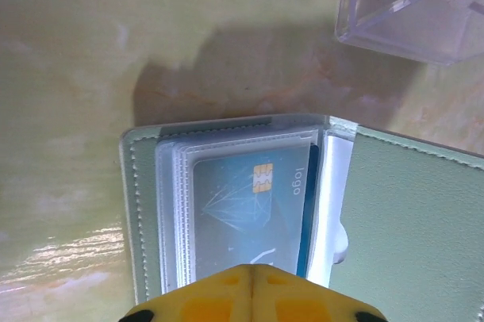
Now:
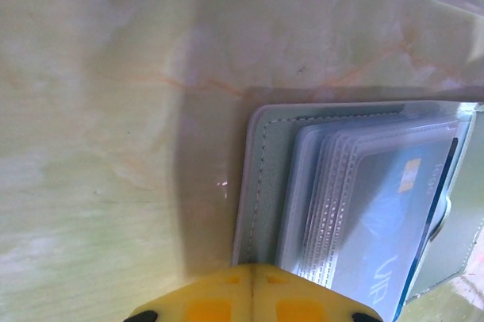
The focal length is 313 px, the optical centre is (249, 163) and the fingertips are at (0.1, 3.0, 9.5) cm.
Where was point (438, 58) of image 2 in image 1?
[354, 81]
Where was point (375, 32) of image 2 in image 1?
[299, 63]
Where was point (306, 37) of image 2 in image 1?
[249, 67]
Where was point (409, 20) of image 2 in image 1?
[325, 55]
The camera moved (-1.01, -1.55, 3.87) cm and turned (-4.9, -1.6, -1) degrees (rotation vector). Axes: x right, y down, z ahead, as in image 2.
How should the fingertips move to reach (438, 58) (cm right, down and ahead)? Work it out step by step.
Same point in image 1: (354, 81)
Lens distortion: small
Corrected for the turn = (354, 81) rotated by (4.9, 1.6, 1) degrees = (368, 53)
Parallax in x = 368 - 438 = -70 px
Pixels from centre = 368 - 249 = 119 px
Depth = (focal length × move right - pixels from centre × move ahead) / parallax = (313 × (-1.01) - 119 × 3.87) / (-70) = (-316.13 - 460.53) / (-70) = -776.66 / (-70) = 11.1 cm
Right of the camera = (x - centre x) × depth / focal length = (438 - 249) × 11.1 / 313 = 6.7 cm
Down from the camera = (y - centre y) × depth / focal length = (58 - 163) × 11.1 / 313 = -3.7 cm
Offset = (right, down, depth) - fingertips = (6.7, -3.7, 11.1) - (0.1, 3.0, 9.5) = (6.6, -6.7, 1.6) cm
Would closing now pinch that exact spot? no
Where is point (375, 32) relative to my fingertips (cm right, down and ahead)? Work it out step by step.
Same point in image 1: (299, 63)
Lens distortion: small
Corrected for the turn = (299, 63) rotated by (4.9, 1.6, 1) degrees = (312, 33)
Parallax in x = 312 - 375 = -63 px
Pixels from centre = 312 - 249 = 63 px
Depth = (focal length × move right - pixels from centre × move ahead) / parallax = (313 × (-1.01) - 63 × 3.87) / (-63) = (-316.13 - 243.81) / (-63) = -559.94 / (-63) = 8.9 cm
Right of the camera = (x - centre x) × depth / focal length = (375 - 249) × 8.9 / 313 = 3.6 cm
Down from the camera = (y - centre y) × depth / focal length = (32 - 163) × 8.9 / 313 = -3.7 cm
Offset = (right, down, depth) - fingertips = (3.6, -3.7, 8.9) - (0.1, 3.0, 9.5) = (3.5, -6.7, -0.6) cm
Would closing now pinch that exact spot? no
